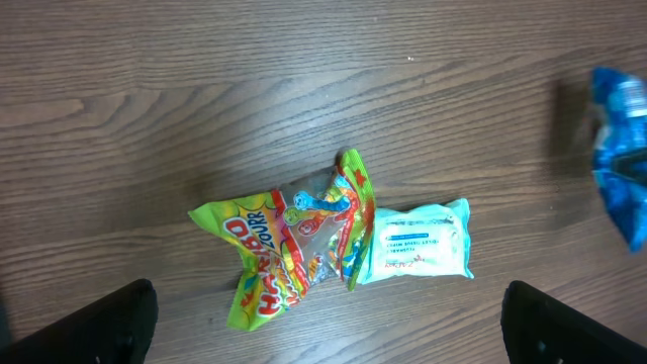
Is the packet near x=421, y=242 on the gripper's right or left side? right
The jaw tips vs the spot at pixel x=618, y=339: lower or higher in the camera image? higher
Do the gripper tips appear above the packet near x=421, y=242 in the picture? no
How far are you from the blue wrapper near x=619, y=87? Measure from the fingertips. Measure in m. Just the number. 0.381
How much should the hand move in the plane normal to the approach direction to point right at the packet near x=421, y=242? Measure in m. right 0.098, then down 0.129
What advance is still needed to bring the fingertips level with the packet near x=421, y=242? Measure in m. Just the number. 0.203
